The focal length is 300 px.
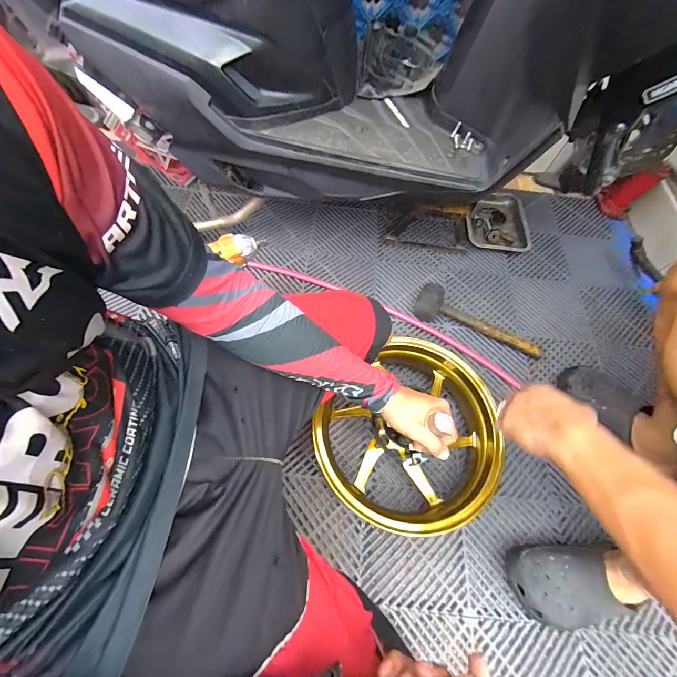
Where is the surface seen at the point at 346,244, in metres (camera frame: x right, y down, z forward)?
(0.025, -0.285, 0.919)

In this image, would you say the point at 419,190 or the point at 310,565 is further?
the point at 419,190

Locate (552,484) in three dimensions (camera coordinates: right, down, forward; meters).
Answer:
(0.454, 0.309, 0.645)

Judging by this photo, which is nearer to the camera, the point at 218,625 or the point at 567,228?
the point at 218,625

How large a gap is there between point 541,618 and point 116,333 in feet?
2.567

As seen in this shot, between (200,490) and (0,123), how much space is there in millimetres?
332

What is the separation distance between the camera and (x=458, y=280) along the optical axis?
2.841ft

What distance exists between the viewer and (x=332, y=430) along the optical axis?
0.672m

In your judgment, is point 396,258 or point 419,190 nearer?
point 419,190

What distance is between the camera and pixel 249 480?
0.354 meters

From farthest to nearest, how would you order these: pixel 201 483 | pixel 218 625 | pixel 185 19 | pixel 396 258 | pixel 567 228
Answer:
pixel 567 228
pixel 396 258
pixel 185 19
pixel 201 483
pixel 218 625

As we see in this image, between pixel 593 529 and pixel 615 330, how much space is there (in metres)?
0.513

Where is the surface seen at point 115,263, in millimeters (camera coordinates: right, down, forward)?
(-174, -59, 239)

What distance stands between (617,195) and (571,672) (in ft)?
4.163

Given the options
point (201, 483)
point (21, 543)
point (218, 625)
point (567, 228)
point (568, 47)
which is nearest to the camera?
point (21, 543)

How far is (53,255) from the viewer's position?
189mm

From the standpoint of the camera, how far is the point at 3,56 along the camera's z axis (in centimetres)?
15.7

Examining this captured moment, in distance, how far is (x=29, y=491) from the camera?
195 mm

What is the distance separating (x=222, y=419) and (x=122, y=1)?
1.900 ft

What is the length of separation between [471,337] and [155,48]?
0.810m

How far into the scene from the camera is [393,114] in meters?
0.609

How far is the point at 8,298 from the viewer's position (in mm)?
170

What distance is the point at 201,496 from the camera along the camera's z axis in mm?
333
